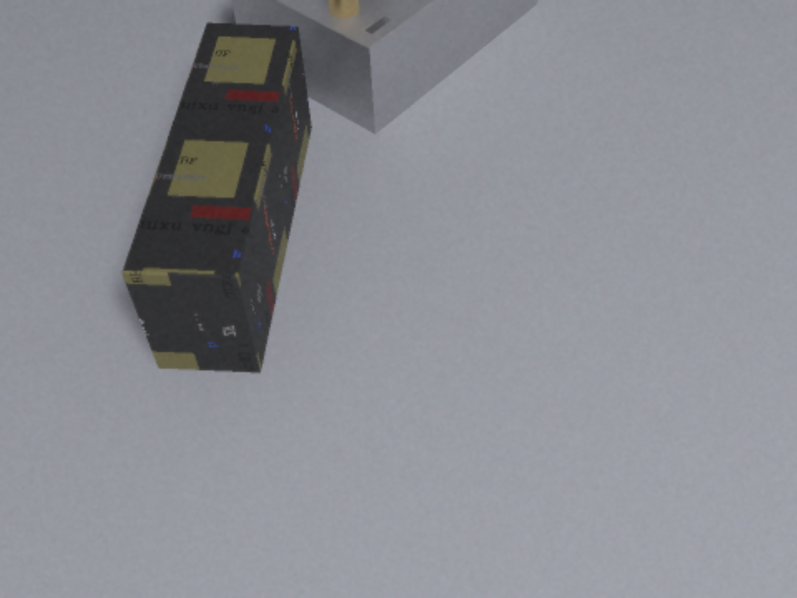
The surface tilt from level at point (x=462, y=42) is 90°.
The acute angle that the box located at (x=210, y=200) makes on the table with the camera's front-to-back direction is 7°.
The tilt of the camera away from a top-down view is 39°.
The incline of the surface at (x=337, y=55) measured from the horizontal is 90°.
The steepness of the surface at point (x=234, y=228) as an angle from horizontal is 0°.
